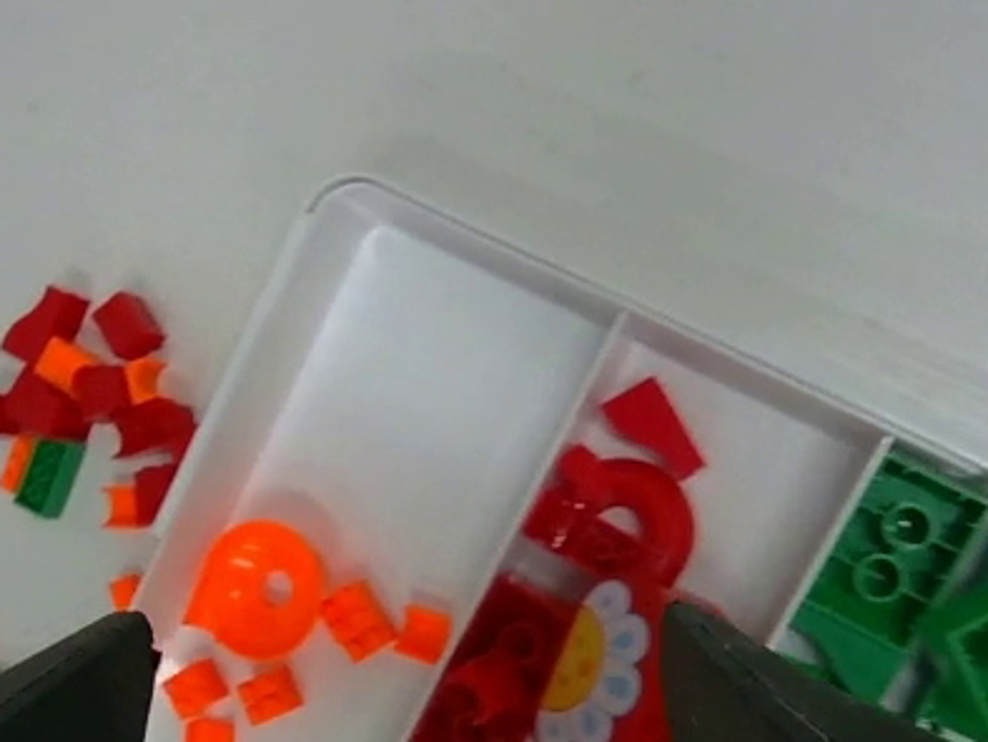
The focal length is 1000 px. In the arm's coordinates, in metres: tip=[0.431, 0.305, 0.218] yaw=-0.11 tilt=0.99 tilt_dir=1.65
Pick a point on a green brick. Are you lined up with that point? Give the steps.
Green brick: pixel (51, 470)
Going straight down, the gripper lands at: (568, 606)
Error right in the picture ~ -0.198 m
Error up in the picture ~ 0.053 m
Picture right, in the arm's axes = (cos(yaw), sin(yaw)) = (cos(-0.11), sin(-0.11)) = (0.994, -0.110)
Picture up, in the arm's axes = (-sin(yaw), cos(yaw)) = (0.110, 0.994)
Move = error right * picture right + error up * picture up = -0.198 * (0.994, -0.110) + 0.053 * (0.110, 0.994) = (-0.191, 0.074) m
Target = tip + move = (0.431, 0.305) + (-0.191, 0.074) = (0.240, 0.379) m
Distance to move = sqrt((-0.191)**2 + 0.074**2) = 0.205 m
Lined up (within 0.02 m)? 0.205 >= 0.02, so no
